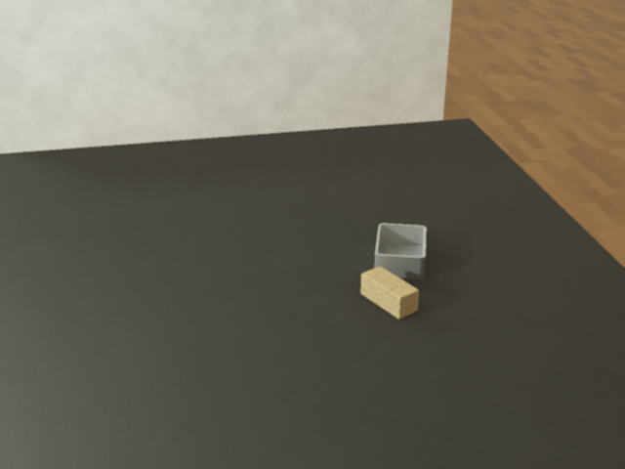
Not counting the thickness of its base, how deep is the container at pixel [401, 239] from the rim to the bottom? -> about 2.3 cm
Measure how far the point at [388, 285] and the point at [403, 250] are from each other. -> about 10.8 cm
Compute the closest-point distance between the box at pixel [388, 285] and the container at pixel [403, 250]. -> about 1.8 cm
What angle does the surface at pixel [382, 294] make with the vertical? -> about 1 degree
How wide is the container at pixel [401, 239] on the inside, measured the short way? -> about 4.5 cm
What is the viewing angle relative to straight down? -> about 61 degrees
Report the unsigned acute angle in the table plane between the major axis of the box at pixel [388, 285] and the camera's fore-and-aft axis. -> about 37 degrees
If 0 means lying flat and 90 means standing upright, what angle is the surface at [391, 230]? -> about 89 degrees
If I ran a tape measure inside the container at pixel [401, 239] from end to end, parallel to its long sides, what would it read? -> about 6.3 cm
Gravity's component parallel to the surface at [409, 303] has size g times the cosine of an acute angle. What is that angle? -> about 0 degrees
